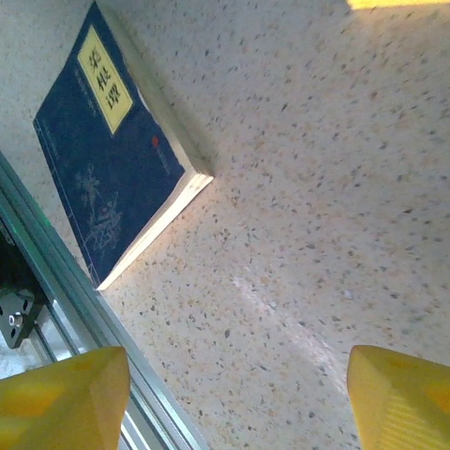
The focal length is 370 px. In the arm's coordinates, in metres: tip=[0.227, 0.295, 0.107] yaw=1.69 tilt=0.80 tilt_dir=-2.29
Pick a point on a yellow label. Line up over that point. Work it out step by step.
Yellow label: pixel (114, 102)
Going straight down, the gripper lands at: (353, 318)
Offset right in the image: about -0.157 m
Offset up in the image: about 0.142 m
Image right, in the arm's axes = (cos(yaw), sin(yaw)) = (cos(1.69), sin(1.69)) = (-0.119, 0.993)
Image up, in the arm's axes = (-sin(yaw), cos(yaw)) = (-0.993, -0.119)
Move = offset right * image right + offset up * image up = -0.157 * (-0.119, 0.993) + 0.142 * (-0.993, -0.119) = (-0.122, -0.173) m
Target = tip + move = (0.227, 0.295) + (-0.122, -0.173) = (0.105, 0.122) m
Distance to move = sqrt((-0.122)^2 + (-0.173)^2) = 0.212 m
Lined up before moving (within 0.02 m)? 0.212 >= 0.02, so no
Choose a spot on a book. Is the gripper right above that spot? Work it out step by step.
Book: pixel (127, 166)
Going straight down, the gripper lands at: (353, 318)
Offset right in the image: about -0.143 m
Offset up in the image: about 0.093 m
Image right, in the arm's axes = (cos(yaw), sin(yaw)) = (cos(1.69), sin(1.69)) = (-0.119, 0.993)
Image up, in the arm's axes = (-sin(yaw), cos(yaw)) = (-0.993, -0.119)
Move = offset right * image right + offset up * image up = -0.143 * (-0.119, 0.993) + 0.093 * (-0.993, -0.119) = (-0.075, -0.153) m
Target = tip + move = (0.227, 0.295) + (-0.075, -0.153) = (0.152, 0.142) m
Distance to move = sqrt((-0.075)^2 + (-0.153)^2) = 0.170 m
Lined up (within 0.02 m)? 0.170 >= 0.02, so no
